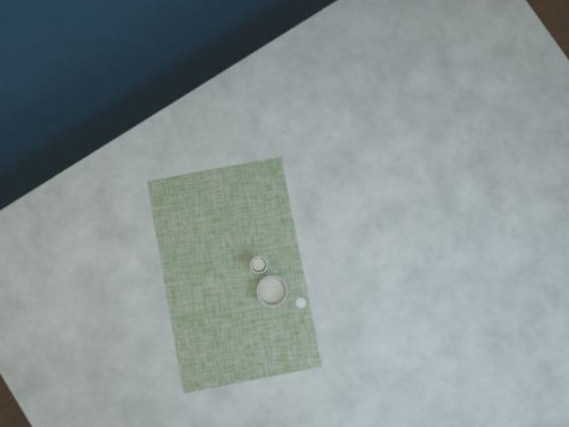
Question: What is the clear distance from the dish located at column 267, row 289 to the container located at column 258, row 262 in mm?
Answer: Approx. 13 mm.

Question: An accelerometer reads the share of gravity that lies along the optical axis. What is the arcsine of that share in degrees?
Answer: Approx. 82 deg.

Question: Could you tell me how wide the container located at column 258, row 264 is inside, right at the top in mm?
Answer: Approx. 28 mm.

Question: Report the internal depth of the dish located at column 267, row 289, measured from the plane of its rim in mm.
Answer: Approx. 17 mm.

